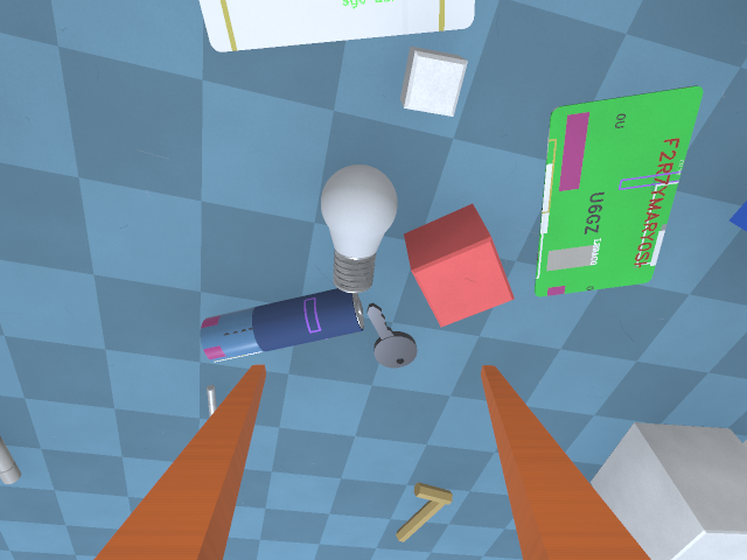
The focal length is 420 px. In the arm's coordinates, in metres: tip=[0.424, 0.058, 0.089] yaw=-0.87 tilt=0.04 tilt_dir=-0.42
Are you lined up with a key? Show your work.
Key: at (391, 342)
Where the gripper would land: (369, 291)
Error right in the image ≈ 0.012 m
Error up in the image ≈ -0.028 m
Image right, in the arm's axes = (cos(yaw), sin(yaw)) = (cos(-0.87), sin(-0.87)) = (0.645, -0.764)
Image up, in the arm's axes = (-sin(yaw), cos(yaw)) = (0.764, 0.645)
Move = error right × image right + error up × image up = 0.012 × (0.645, -0.764) + (-0.028) × (0.764, 0.645) = (-0.014, -0.027) m
Goal = tip + move = (0.424, 0.058) + (-0.014, -0.027) = (0.410, 0.031) m
Length of the move = √((-0.014)² + (-0.027)²) = 0.030 m
Lined up (within 0.02 m)? 0.030 ≥ 0.02, so no
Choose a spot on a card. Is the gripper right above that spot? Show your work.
Card: at (611, 188)
Where the gripper would land: (369, 291)
Error right in the image ≈ 0.098 m
Error up in the image ≈ 0.049 m
Image right, in the arm's axes = (cos(yaw), sin(yaw)) = (cos(-0.87), sin(-0.87)) = (0.645, -0.764)
Image up, in the arm's axes = (-sin(yaw), cos(yaw)) = (0.764, 0.645)
Move = error right × image right + error up × image up = 0.098 × (0.645, -0.764) + 0.049 × (0.764, 0.645) = (0.101, -0.043) m
Goal = tip + move = (0.424, 0.058) + (0.101, -0.043) = (0.525, 0.015) m
Length of the move = √(0.101² + (-0.043)²) = 0.110 m
Lined up (within 0.02 m)? 0.110 ≥ 0.02, so no
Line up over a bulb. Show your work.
Bulb: at (357, 222)
Where the gripper would land: (369, 291)
Error right in the image ≈ -0.004 m
Error up in the image ≈ 0.049 m
Image right, in the arm's axes = (cos(yaw), sin(yaw)) = (cos(-0.87), sin(-0.87)) = (0.645, -0.764)
Image up, in the arm's axes = (-sin(yaw), cos(yaw)) = (0.764, 0.645)
Move = error right × image right + error up × image up = -0.004 × (0.645, -0.764) + 0.049 × (0.764, 0.645) = (0.035, 0.035) m
Goal = tip + move = (0.424, 0.058) + (0.035, 0.035) = (0.459, 0.093) m
Length of the move = √(0.035² + 0.035²) = 0.049 m
Already lined up (within 0.02 m)? 0.049 ≥ 0.02, so no
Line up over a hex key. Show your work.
Hex key: at (426, 510)
Where the gripper would land: (369, 291)
Error right in the image ≈ 0.039 m
Error up in the image ≈ -0.183 m
Image right, in the arm's axes = (cos(yaw), sin(yaw)) = (cos(-0.87), sin(-0.87)) = (0.645, -0.764)
Image up, in the arm's axes = (-sin(yaw), cos(yaw)) = (0.764, 0.645)
Move = error right × image right + error up × image up = 0.039 × (0.645, -0.764) + (-0.183) × (0.764, 0.645) = (-0.115, -0.148) m
Goal = tip + move = (0.424, 0.058) + (-0.115, -0.148) = (0.309, -0.090) m
Length of the move = √((-0.115)² + (-0.148)²) = 0.187 m
Already lined up (within 0.02 m)? 0.187 ≥ 0.02, so no
